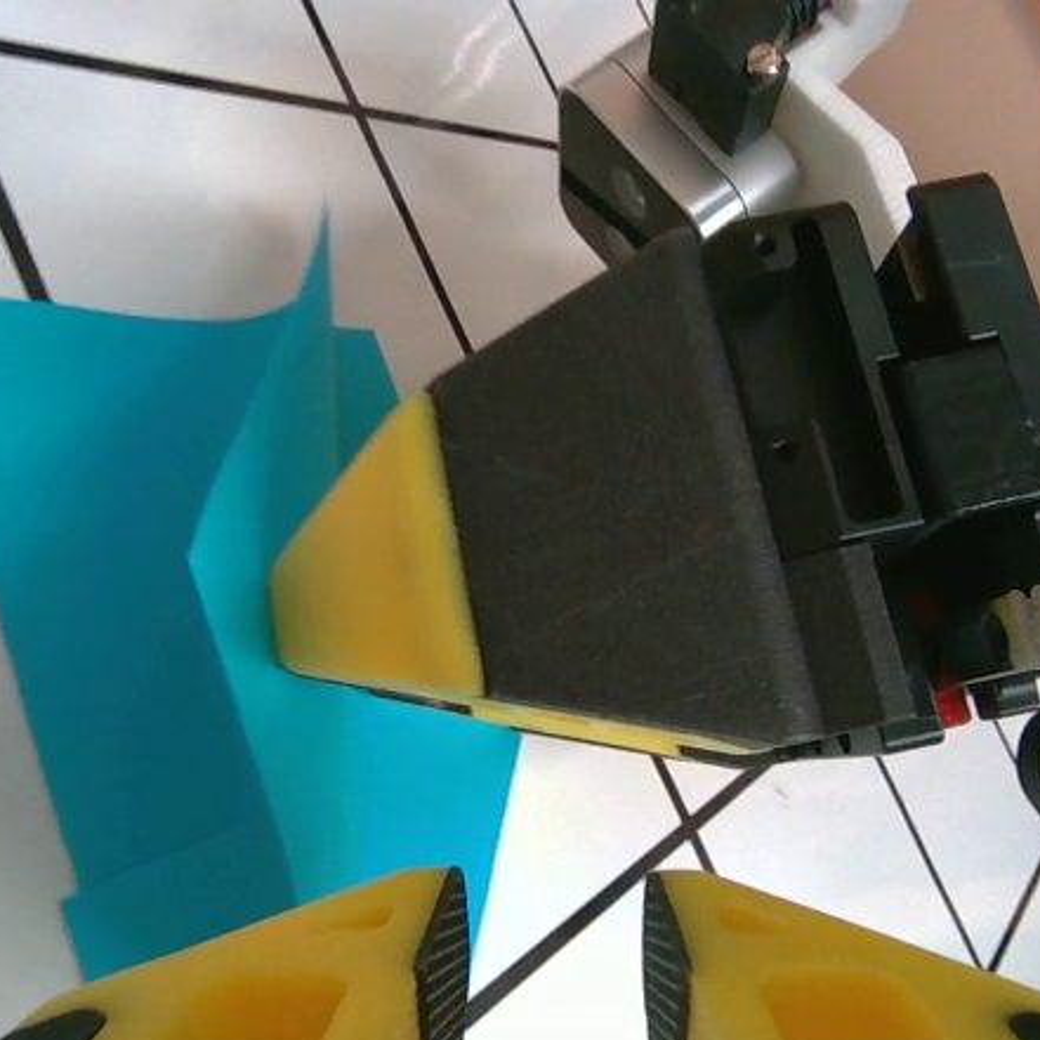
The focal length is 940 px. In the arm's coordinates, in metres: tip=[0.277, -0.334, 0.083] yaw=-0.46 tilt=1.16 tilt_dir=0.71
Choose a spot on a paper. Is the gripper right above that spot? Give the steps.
Paper: pixel (76, 520)
Going straight down, the gripper lands at: (224, 983)
Error right in the image ≈ -0.040 m
Error up in the image ≈ 0.066 m
Image right, in the arm's axes = (cos(yaw), sin(yaw)) = (cos(-0.46), sin(-0.46)) = (0.896, -0.444)
Image up, in the arm's axes = (-sin(yaw), cos(yaw)) = (0.444, 0.896)
Move = error right × image right + error up × image up = -0.040 × (0.896, -0.444) + 0.066 × (0.444, 0.896) = (-0.007, 0.077) m
Goal = tip + move = (0.277, -0.334) + (-0.007, 0.077) = (0.270, -0.257) m
Distance to move = √((-0.007)² + 0.077²) = 0.077 m
Lined up (within 0.02 m)? 0.077 ≥ 0.02, so no
